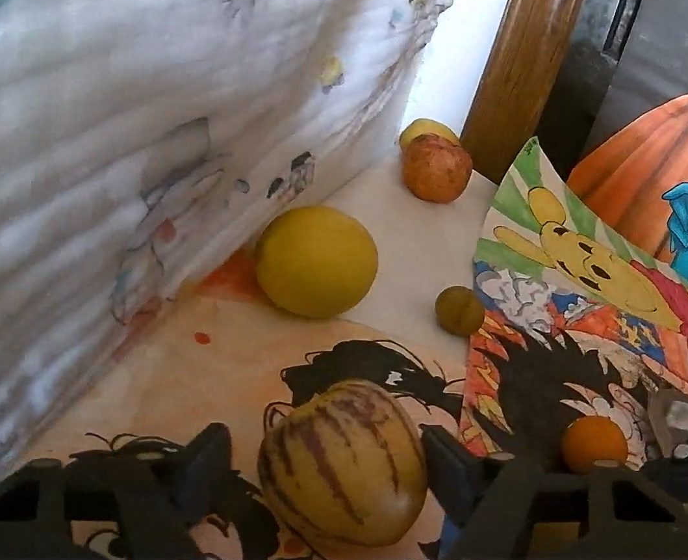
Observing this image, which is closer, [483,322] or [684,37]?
[483,322]

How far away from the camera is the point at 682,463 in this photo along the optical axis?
0.447 ft

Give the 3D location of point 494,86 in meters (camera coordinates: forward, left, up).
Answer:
(0.476, -0.163, 0.211)

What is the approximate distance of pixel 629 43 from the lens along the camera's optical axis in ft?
1.854

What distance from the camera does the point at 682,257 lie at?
2.196 feet

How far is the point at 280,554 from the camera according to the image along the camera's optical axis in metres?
0.133

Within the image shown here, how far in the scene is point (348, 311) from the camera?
0.252 meters

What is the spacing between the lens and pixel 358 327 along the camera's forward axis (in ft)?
0.804

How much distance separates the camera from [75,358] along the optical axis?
0.106 metres

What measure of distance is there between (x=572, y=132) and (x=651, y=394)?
52.7 centimetres

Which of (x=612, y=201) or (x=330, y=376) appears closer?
(x=330, y=376)

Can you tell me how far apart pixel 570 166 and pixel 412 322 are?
0.567 m

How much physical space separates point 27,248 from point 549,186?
0.529 m

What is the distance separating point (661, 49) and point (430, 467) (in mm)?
741

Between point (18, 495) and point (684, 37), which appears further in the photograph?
point (684, 37)

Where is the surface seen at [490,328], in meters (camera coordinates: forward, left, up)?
(0.281, -0.088, -0.028)

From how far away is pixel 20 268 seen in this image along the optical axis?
7.4 cm

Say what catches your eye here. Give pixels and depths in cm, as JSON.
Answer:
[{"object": "round yellow lemon-like fruit", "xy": [316, 261], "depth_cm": 21.5}, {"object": "yellow bear", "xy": [581, 250], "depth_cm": 45.4}, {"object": "small olive-brown round fruit", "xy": [459, 310], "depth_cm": 25.9}, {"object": "small orange citrus", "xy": [596, 443], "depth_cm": 18.5}, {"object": "reddish-orange mottled apple", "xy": [436, 169], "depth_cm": 40.7}, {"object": "brown wooden post", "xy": [529, 16], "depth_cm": 42.7}]
